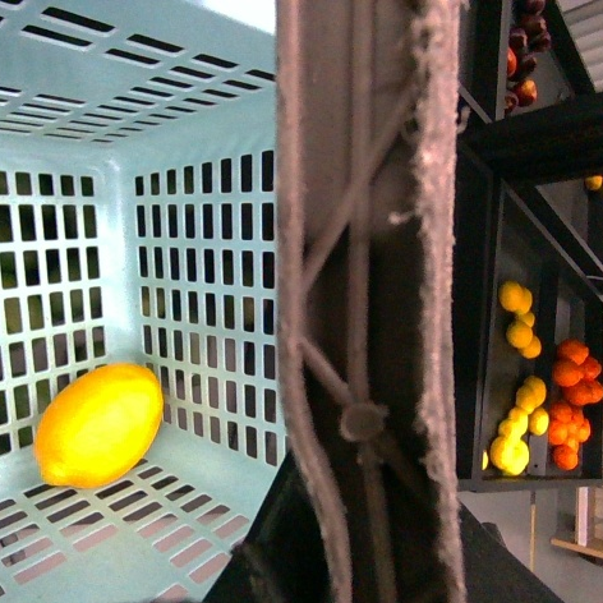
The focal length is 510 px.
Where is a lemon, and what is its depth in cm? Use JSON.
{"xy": [99, 426], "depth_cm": 30.0}
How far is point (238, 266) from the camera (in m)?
0.29
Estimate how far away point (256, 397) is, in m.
0.30
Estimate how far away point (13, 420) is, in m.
0.31
